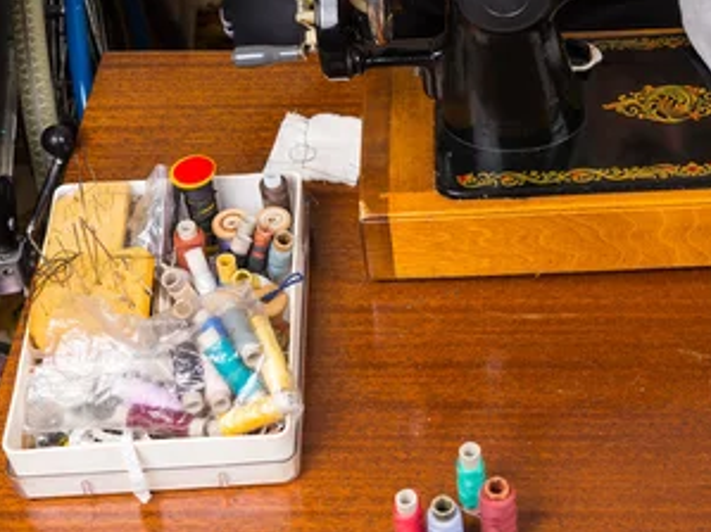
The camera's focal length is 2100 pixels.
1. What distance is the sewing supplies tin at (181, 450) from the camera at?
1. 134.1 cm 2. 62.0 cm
1.
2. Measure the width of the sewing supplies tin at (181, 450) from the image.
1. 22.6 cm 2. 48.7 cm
1.
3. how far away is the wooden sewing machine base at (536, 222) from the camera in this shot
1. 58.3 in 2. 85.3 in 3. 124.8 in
1.
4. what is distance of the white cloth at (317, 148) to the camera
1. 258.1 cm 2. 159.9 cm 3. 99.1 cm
2.
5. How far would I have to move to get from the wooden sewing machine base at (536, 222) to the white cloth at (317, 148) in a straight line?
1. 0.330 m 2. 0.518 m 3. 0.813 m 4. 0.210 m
4.
